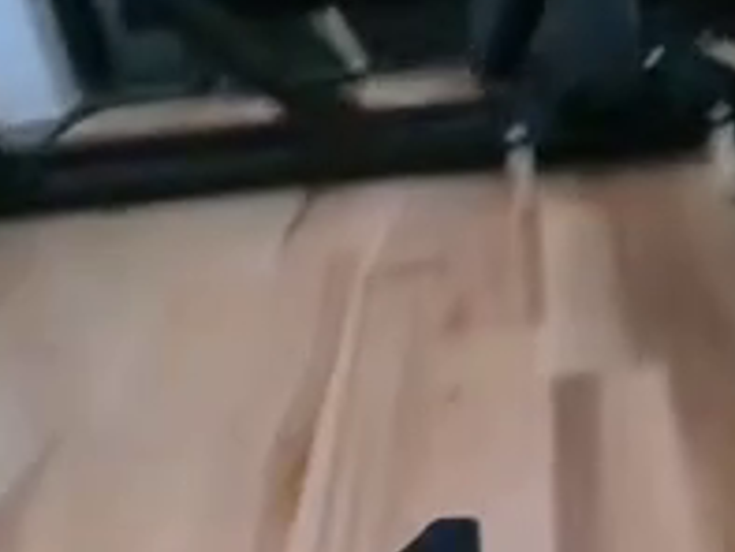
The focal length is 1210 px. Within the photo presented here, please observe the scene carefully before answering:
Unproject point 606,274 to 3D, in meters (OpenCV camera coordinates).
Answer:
(0.108, -0.001, 0.535)

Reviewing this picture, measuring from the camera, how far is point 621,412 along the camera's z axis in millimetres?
434

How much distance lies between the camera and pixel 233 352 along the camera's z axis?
0.53 meters

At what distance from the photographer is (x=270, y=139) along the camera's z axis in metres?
0.71

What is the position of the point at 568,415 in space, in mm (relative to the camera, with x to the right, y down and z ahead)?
(75, 51, 437)

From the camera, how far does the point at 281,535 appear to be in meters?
0.40

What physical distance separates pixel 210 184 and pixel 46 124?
5.95 inches

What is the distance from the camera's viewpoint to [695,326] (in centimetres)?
48.0

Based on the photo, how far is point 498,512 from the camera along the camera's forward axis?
1.286 ft

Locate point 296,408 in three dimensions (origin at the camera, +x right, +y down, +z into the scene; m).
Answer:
(-0.026, 0.052, 0.476)

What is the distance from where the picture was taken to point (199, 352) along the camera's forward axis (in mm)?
532

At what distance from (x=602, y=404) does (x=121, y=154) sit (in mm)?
390

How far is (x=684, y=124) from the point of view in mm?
646

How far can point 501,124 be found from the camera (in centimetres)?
66.8

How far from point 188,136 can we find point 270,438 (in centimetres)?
32.6

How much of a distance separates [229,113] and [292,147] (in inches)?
3.71
